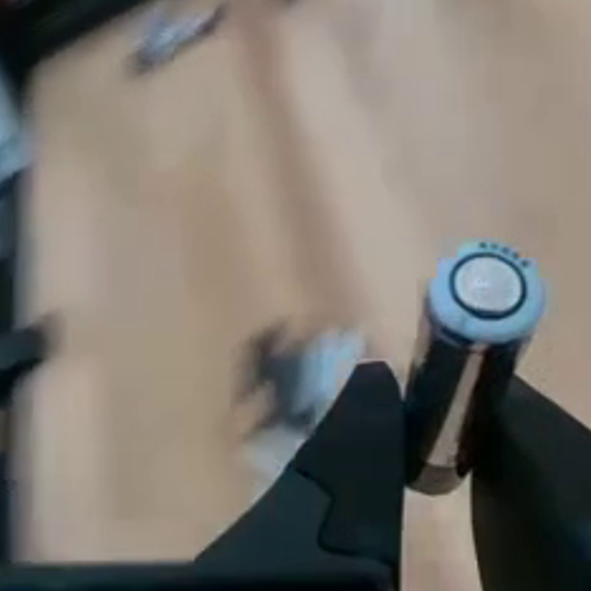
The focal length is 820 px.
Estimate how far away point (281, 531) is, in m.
0.063
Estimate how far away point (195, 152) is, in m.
0.479
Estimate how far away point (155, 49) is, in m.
0.546
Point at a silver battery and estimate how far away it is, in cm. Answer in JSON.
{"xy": [488, 294], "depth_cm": 7.6}
